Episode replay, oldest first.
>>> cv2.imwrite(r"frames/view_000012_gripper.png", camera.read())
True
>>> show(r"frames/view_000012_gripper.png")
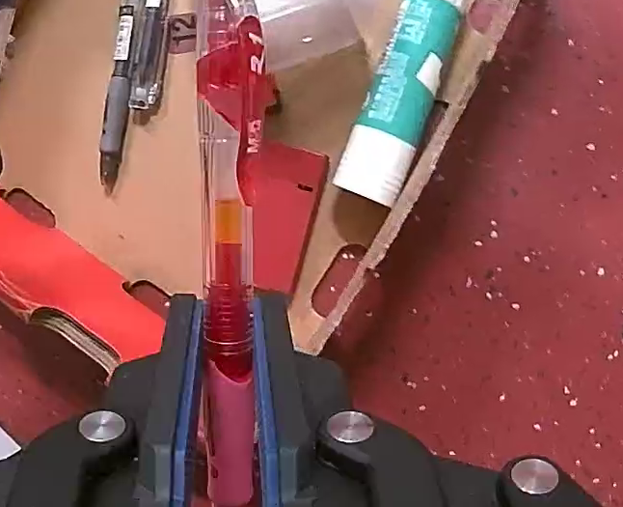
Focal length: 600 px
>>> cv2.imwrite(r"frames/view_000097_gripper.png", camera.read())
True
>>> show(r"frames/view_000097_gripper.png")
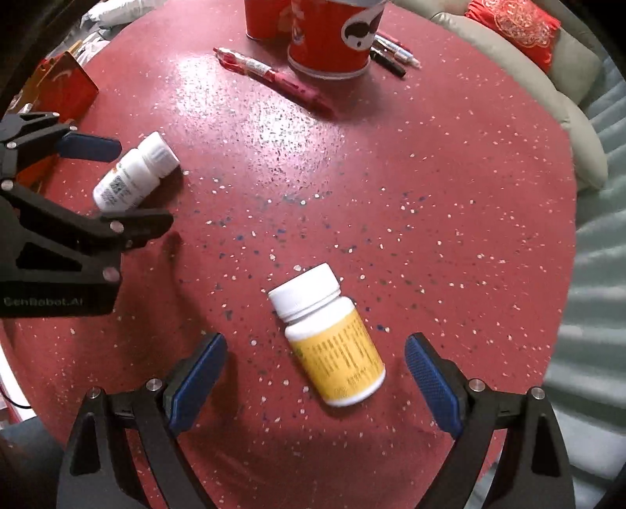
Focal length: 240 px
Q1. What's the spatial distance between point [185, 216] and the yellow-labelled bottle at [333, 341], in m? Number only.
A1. 0.117

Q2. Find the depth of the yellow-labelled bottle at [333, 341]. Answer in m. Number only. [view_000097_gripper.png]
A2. 0.103

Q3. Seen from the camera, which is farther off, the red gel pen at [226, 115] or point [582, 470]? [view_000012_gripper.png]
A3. point [582, 470]

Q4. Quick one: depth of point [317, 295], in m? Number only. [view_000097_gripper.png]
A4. 0.104

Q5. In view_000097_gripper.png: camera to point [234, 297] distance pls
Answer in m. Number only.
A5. 0.135

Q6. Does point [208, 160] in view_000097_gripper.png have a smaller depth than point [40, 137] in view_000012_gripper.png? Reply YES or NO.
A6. YES

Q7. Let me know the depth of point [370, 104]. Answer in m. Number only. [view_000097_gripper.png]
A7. 0.151

